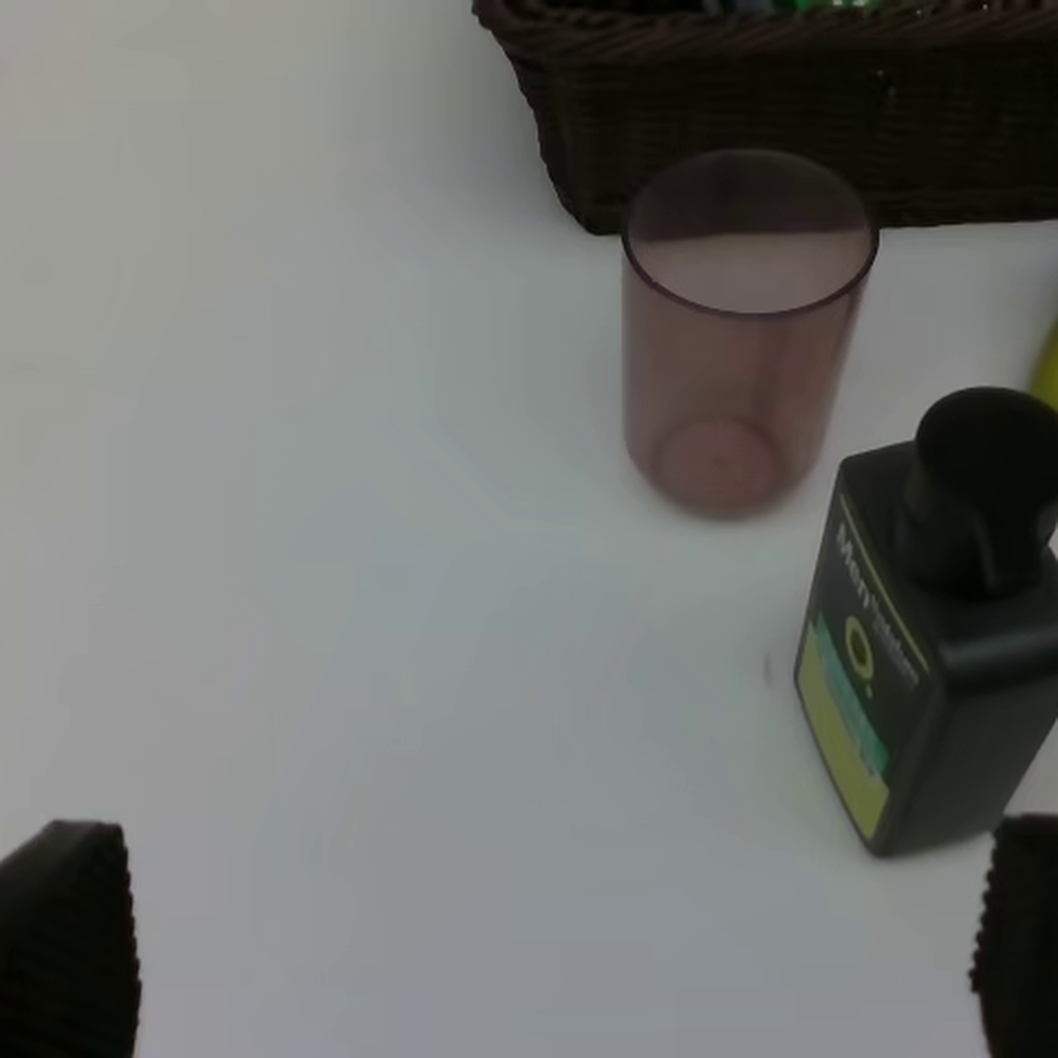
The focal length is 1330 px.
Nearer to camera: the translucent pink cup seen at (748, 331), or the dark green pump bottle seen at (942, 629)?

the dark green pump bottle

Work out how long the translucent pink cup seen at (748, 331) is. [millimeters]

~106 millimeters

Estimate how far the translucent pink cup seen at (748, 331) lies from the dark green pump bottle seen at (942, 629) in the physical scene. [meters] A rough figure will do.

~0.10 meters

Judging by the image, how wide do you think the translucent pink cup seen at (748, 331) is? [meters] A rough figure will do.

~0.06 meters

